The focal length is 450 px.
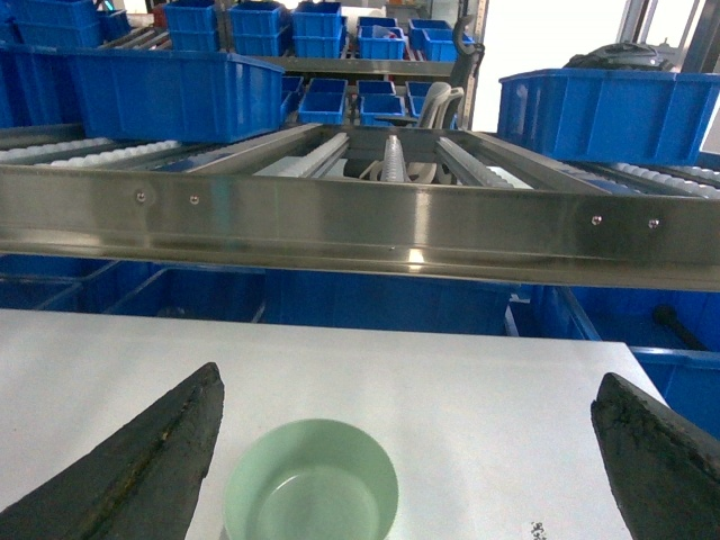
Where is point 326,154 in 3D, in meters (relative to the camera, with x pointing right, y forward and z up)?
(-0.080, 0.869, 0.243)

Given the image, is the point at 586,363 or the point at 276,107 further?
the point at 276,107

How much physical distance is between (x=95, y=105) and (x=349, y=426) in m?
0.91

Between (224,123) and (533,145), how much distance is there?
63.3cm

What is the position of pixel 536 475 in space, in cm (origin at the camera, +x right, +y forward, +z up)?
(14.0, 38.0, -16.3)

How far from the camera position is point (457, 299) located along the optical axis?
815 mm

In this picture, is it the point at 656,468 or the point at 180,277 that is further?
the point at 180,277

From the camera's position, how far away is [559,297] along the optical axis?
2.870 ft

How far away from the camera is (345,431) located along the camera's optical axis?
1.182ft

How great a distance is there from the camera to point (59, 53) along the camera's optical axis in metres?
0.88

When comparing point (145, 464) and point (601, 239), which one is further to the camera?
point (601, 239)

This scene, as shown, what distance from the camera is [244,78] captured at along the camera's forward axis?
37.38 inches

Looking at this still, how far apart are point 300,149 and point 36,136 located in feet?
1.68

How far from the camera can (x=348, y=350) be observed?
518 millimetres

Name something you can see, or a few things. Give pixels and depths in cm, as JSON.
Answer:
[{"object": "green bowl", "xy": [313, 482], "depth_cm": 36.6}]

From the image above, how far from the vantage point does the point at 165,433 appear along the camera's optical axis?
7.8 cm

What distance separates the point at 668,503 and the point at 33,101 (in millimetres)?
1169

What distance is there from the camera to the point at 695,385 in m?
0.76
